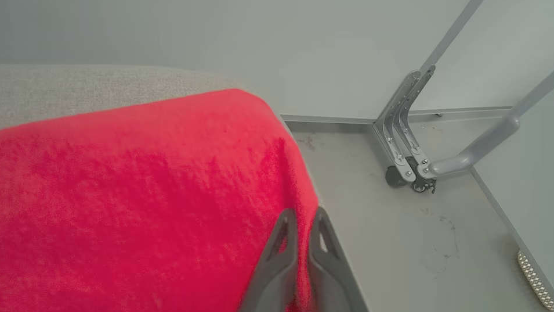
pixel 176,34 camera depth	510 mm
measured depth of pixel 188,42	526 mm
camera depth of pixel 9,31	440 mm
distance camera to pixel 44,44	470 mm
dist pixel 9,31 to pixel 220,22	302 mm
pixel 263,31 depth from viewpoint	545 mm
